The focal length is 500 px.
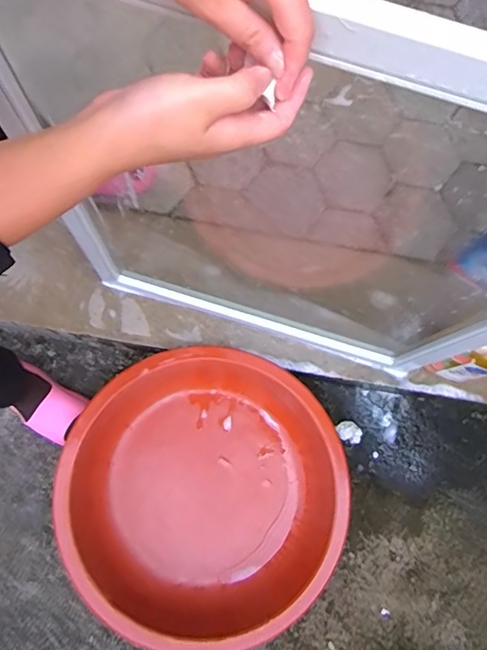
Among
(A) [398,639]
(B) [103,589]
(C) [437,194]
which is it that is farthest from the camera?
(C) [437,194]

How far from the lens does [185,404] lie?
1.110m

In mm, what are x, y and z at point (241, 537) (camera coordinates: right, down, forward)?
(-5, 448, 1065)

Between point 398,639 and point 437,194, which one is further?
point 437,194

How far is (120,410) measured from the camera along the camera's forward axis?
1.054 m

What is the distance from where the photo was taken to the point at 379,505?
110.8cm

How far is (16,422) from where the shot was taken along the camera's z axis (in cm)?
109.7

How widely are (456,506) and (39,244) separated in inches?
42.53

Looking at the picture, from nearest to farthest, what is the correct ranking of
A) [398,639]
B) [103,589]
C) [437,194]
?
[103,589] < [398,639] < [437,194]

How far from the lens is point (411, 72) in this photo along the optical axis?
30.4 cm

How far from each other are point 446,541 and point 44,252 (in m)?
1.079

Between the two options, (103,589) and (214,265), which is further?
(214,265)

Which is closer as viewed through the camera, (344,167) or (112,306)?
(112,306)

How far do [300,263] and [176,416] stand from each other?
0.436 m

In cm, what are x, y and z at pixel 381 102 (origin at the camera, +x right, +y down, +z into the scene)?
(31.5, -50.8, 113.5)

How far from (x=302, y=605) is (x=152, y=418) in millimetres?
469

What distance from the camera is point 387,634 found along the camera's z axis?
1.051 meters

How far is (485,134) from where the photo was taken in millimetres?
1169

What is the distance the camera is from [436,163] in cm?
117.3

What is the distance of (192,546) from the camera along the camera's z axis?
1039 mm

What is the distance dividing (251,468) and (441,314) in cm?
55.7

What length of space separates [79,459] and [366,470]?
0.615 m

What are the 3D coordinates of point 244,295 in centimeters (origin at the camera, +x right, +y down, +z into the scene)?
(0.2, -6.5, 108.8)
